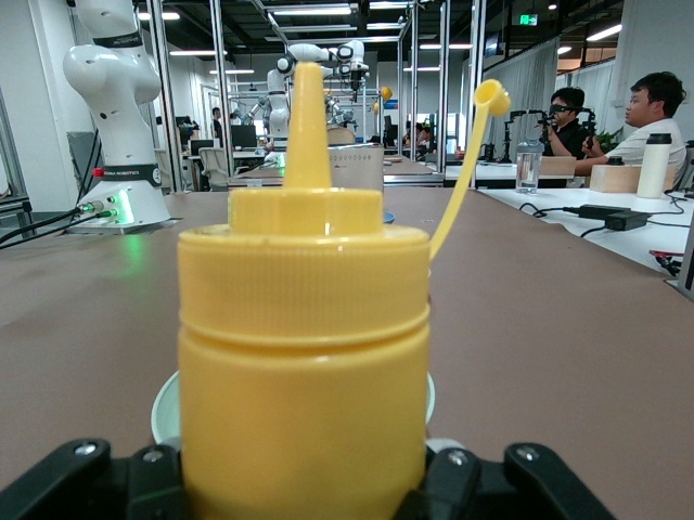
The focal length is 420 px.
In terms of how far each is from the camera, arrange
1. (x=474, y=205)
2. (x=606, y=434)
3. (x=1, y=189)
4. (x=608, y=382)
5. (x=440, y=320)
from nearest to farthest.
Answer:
(x=606, y=434) → (x=608, y=382) → (x=440, y=320) → (x=474, y=205) → (x=1, y=189)

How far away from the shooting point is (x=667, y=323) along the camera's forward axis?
457mm

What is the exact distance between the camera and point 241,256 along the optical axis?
7.9cm

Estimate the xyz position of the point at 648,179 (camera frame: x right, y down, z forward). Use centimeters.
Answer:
(99.6, -27.5, 138.3)

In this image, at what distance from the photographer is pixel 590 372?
366 mm

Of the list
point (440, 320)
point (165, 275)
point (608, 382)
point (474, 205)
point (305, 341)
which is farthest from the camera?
point (474, 205)

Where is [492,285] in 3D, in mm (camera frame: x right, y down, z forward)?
(200, 33, 585)

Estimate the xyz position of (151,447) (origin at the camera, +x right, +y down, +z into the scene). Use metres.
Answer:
(-0.054, 0.051, 0.114)

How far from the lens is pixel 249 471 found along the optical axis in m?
0.08

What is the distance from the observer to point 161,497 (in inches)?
3.61

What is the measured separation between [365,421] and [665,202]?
1.58m

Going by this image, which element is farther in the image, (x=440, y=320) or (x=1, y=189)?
(x=1, y=189)

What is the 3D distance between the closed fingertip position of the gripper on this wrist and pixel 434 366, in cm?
23.5

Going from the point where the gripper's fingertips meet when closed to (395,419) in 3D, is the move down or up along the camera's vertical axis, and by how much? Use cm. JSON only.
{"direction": "up", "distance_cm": 2.6}

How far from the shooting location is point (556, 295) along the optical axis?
0.54 m

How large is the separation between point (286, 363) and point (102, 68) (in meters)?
1.01

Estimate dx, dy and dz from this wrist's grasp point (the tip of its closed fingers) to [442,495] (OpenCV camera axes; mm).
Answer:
(33, -3, -64)

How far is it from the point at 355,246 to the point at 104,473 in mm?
86

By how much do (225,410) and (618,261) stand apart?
0.76m

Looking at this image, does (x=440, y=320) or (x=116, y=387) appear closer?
(x=116, y=387)

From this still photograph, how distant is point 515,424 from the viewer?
0.990 ft

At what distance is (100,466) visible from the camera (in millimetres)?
99

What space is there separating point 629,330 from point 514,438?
9.62 inches

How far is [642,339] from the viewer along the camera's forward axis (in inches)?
16.61

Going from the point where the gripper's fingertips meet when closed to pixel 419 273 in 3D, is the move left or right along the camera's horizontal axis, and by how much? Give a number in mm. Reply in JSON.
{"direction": "right", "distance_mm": 26}

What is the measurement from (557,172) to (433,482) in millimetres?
2552

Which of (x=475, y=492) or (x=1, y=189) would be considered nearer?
(x=475, y=492)
